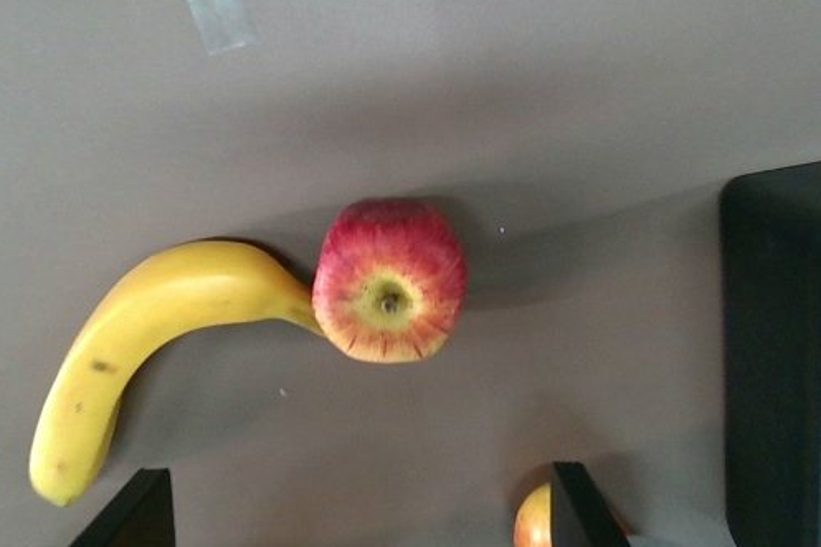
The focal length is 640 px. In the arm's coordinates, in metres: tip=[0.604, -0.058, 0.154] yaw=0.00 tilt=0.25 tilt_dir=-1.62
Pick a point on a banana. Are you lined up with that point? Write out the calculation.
Banana: pixel (200, 283)
Going straight down, the gripper lands at: (383, 307)
Gap right in the image ~ -0.082 m
Gap up in the image ~ 0.001 m
Image right, in the arm's axes = (cos(yaw), sin(yaw)) = (cos(0.00), sin(0.00)) = (1.000, 0.000)
Image up, in the arm's axes = (-sin(yaw), cos(yaw)) = (0.000, 1.000)
Move = gap right * image right + gap up * image up = -0.082 * (1.000, 0.000) + 0.001 * (0.000, 1.000) = (-0.082, 0.001) m
New position = tip + move = (0.604, -0.058) + (-0.082, 0.001) = (0.522, -0.057) m
Length of the move = sqrt((-0.082)**2 + 0.001**2) = 0.082 m
Lined up (within 0.02 m)? 0.082 >= 0.02, so no
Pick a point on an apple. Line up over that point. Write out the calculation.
Apple: pixel (392, 266)
Going straight down, the gripper lands at: (383, 307)
Gap right in the image ~ 0.004 m
Gap up in the image ~ 0.018 m
Image right, in the arm's axes = (cos(yaw), sin(yaw)) = (cos(0.00), sin(0.00)) = (1.000, 0.000)
Image up, in the arm's axes = (-sin(yaw), cos(yaw)) = (0.000, 1.000)
Move = gap right * image right + gap up * image up = 0.004 * (1.000, 0.000) + 0.018 * (0.000, 1.000) = (0.004, 0.018) m
New position = tip + move = (0.604, -0.058) + (0.004, 0.018) = (0.608, -0.040) m
Length of the move = sqrt(0.004**2 + 0.018**2) = 0.018 m
Lined up before the move (within 0.02 m)? 0.018 < 0.02, so yes
